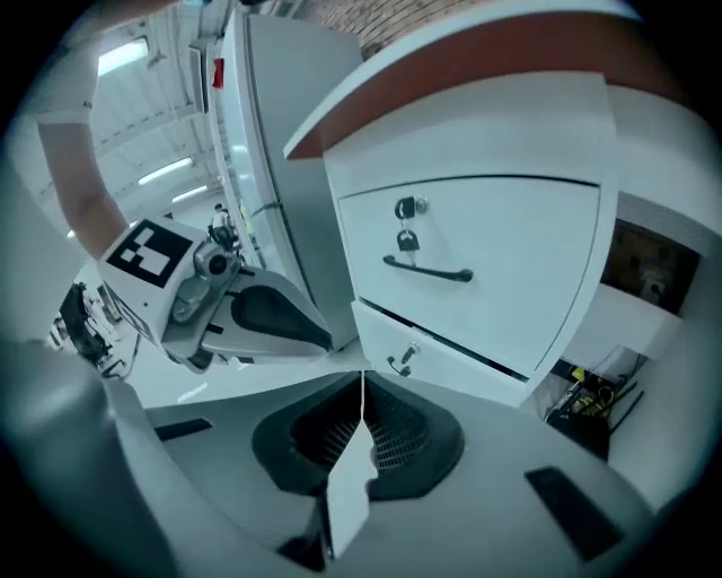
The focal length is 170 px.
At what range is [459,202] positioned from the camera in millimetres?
133

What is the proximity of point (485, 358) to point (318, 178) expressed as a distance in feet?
2.047

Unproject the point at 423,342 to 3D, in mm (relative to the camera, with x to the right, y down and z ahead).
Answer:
(91, 80, 235)

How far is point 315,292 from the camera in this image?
609mm

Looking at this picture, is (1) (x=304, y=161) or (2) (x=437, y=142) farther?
(1) (x=304, y=161)

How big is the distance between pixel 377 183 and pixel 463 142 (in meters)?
0.110

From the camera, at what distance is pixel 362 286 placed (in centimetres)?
32.3

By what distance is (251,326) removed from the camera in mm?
119

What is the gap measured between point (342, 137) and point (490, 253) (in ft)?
0.745

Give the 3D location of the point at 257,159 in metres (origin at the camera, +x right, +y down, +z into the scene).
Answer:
(-0.286, -0.355, 0.359)

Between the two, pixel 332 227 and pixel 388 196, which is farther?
pixel 332 227

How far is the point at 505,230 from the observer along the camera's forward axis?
0.371 ft

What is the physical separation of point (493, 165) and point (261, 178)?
52.4 cm

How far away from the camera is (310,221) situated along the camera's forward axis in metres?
0.523

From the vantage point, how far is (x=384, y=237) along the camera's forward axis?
22.6 centimetres

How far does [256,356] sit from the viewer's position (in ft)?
0.369

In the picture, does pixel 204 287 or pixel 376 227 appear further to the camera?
pixel 376 227

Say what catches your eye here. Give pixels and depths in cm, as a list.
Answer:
- key [407,209]: 16.4 cm
